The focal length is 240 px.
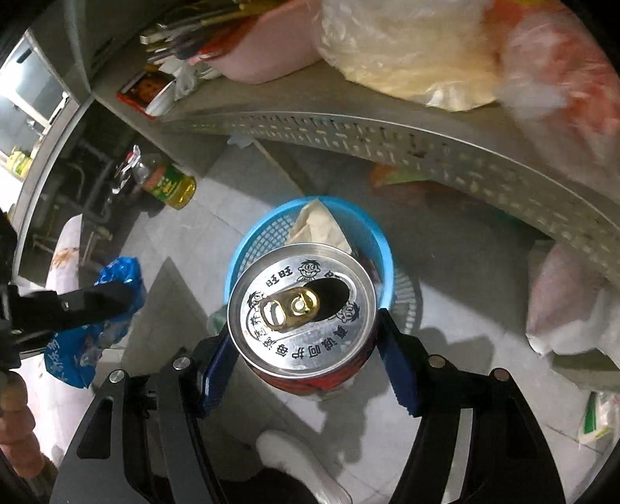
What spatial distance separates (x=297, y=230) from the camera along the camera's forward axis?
34.6cm

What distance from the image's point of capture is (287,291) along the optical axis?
8.5cm

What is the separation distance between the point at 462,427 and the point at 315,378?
458 mm

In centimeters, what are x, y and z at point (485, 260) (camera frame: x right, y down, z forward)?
(35.0, 1.5, 38.8)

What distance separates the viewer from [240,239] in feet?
2.300

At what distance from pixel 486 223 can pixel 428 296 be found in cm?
20.5

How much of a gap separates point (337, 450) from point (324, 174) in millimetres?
682

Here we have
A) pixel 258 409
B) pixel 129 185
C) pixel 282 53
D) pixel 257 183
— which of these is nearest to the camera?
pixel 282 53

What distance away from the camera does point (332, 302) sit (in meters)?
0.089

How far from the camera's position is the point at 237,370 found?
54.7 centimetres

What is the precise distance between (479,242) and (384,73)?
40.9cm

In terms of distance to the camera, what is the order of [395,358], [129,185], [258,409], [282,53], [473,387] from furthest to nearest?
[129,185]
[258,409]
[282,53]
[395,358]
[473,387]

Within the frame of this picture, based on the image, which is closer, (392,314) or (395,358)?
(395,358)

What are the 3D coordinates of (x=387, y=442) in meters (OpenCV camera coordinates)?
(0.154, 0.372, 0.343)

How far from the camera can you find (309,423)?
42.4cm

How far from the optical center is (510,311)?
1.082ft

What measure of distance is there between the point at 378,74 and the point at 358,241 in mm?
240

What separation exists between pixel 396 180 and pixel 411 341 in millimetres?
368

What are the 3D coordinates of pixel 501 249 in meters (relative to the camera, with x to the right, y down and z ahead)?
(0.390, -0.008, 0.375)

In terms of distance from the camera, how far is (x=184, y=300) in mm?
734

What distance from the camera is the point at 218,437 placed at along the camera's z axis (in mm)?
491

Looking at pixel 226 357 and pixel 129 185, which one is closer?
pixel 226 357

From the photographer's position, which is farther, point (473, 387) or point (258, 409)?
point (258, 409)
